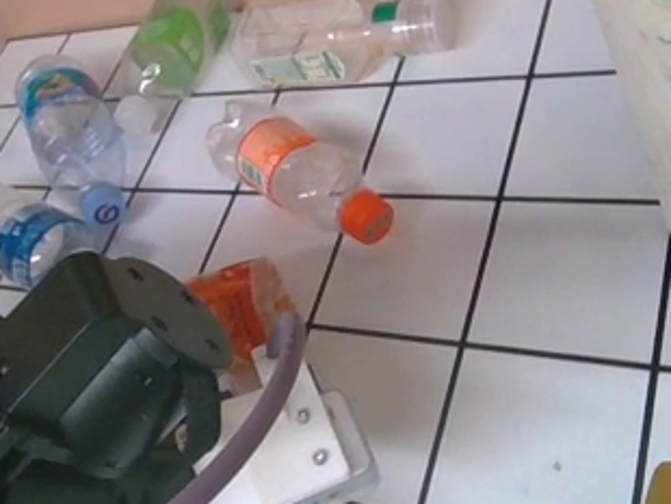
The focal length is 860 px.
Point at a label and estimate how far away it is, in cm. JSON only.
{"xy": [271, 137], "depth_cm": 56.4}
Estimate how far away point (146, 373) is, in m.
0.284
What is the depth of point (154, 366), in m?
0.285
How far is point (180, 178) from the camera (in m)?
0.675
